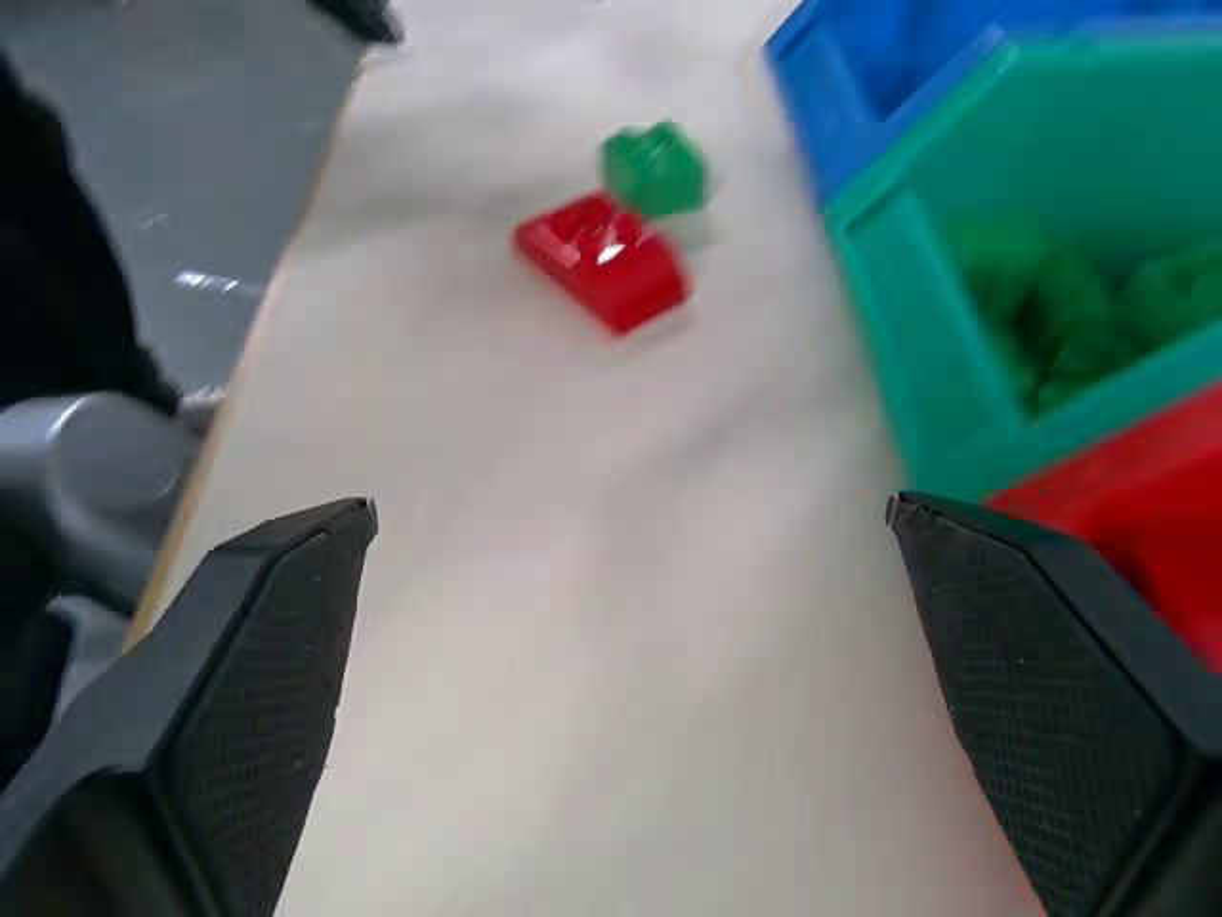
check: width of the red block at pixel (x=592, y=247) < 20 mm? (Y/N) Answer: N.
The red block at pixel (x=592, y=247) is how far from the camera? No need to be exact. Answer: 10 in.
